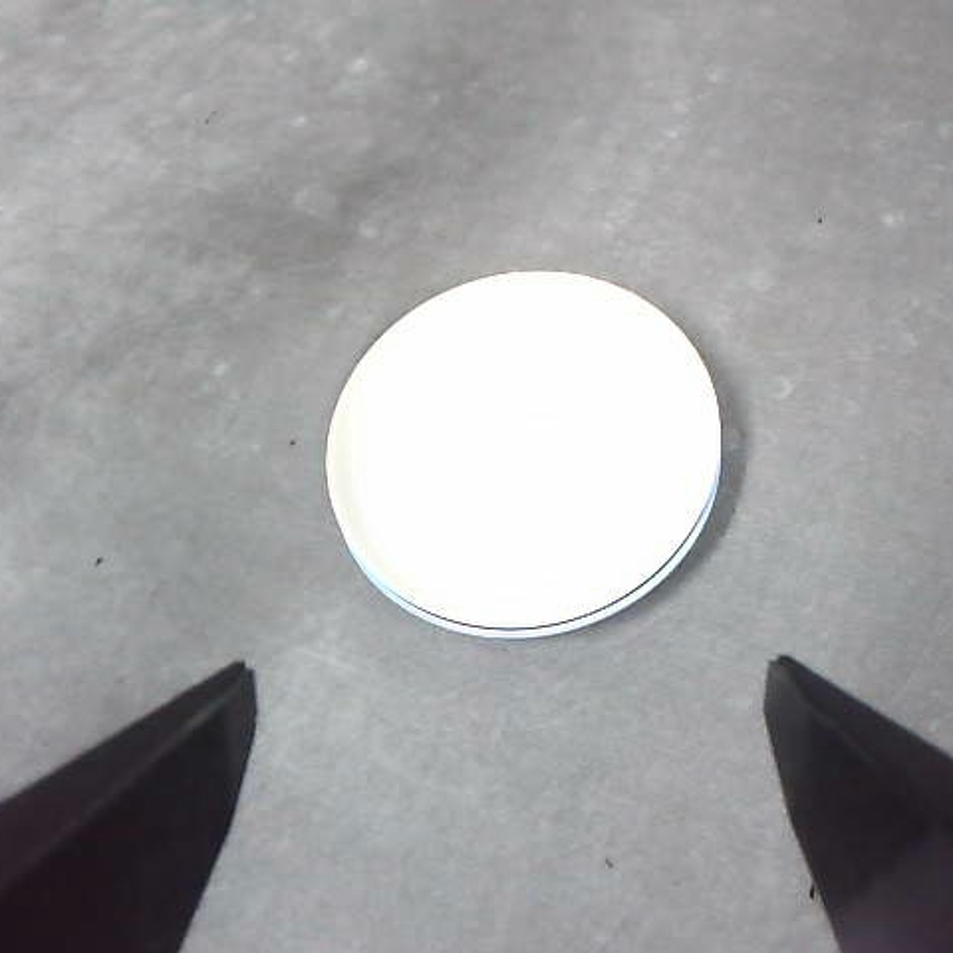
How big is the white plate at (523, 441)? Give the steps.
Physical span: about 20.5 cm
Edge pixels: (328, 454), (719, 454)
Span in pixels = 719 - 328 = 391 px
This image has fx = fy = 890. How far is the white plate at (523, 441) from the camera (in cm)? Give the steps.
Distance from the camera = focal length * physical span / span in pixels = 890 * 20.5 / 391 = 46.7 cm
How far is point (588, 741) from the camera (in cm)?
40.4
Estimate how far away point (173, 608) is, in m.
0.470
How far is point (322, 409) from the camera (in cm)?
52.0
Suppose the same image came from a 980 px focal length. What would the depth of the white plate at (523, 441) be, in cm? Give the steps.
Distance from the camera = focal length * physical span / span in pixels = 980 * 20.5 / 391 = 51.4 cm
